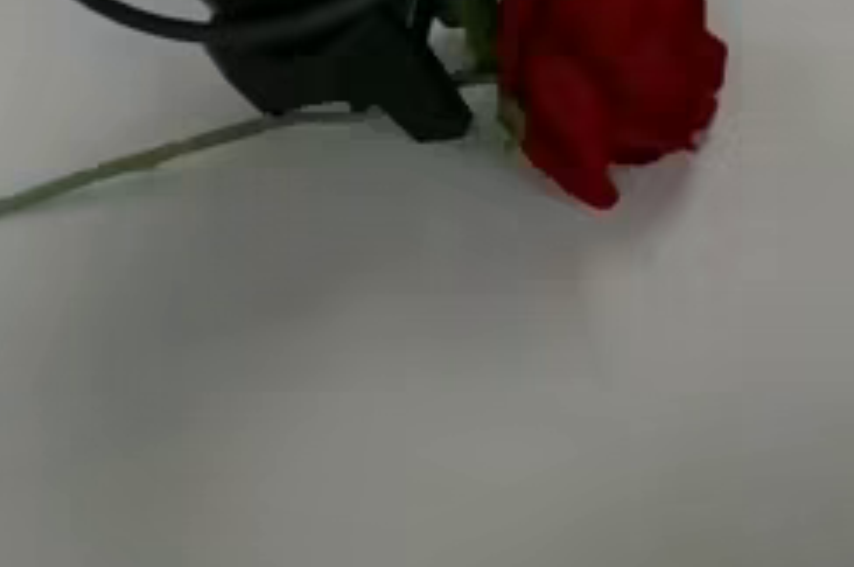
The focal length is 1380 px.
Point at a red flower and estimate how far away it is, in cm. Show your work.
Position in the image: (624, 47)
Endpoints: (503, 83), (725, 51)
Apparent size = √((725 − 503)² + (83 − 51)²) = 224 px
Actual size ≈ 7.3 cm
Distance from the camera = focal length × actual size / apparent size = 1380 × 7.3 / 224 = 45.0 cm
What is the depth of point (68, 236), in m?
0.47
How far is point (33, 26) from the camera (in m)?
0.52
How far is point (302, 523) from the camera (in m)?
0.41
